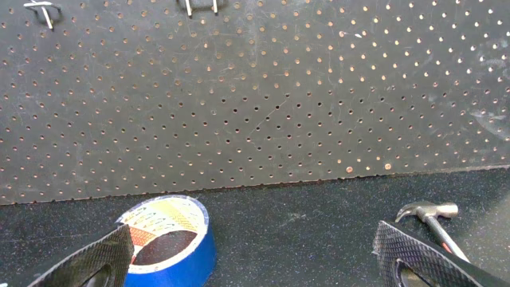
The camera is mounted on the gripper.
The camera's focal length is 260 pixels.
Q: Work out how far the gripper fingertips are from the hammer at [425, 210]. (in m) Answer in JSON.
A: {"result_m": 0.258}
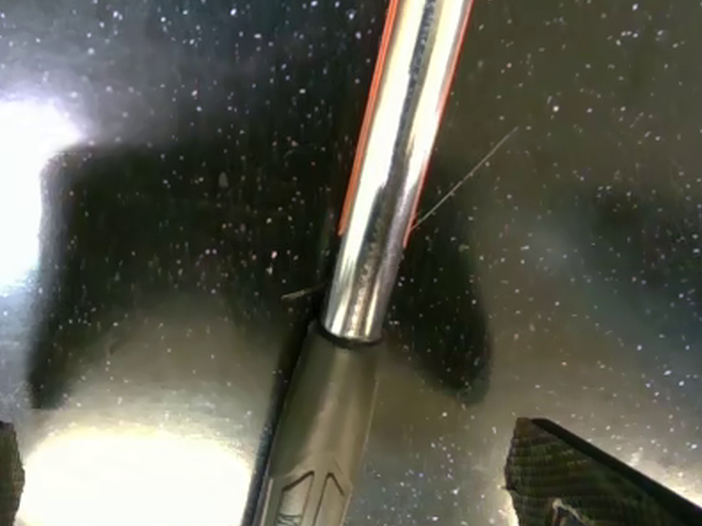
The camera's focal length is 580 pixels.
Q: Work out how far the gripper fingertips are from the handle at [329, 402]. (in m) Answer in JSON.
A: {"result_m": 0.015}
